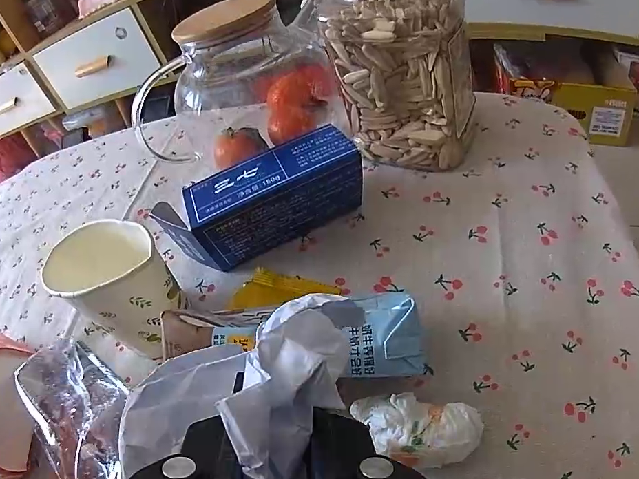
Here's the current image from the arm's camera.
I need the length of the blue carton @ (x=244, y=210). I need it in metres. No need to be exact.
0.13 meters.

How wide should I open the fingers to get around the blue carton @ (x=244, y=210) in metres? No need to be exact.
0.06 meters.

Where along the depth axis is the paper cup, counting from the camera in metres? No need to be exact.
0.24 meters.

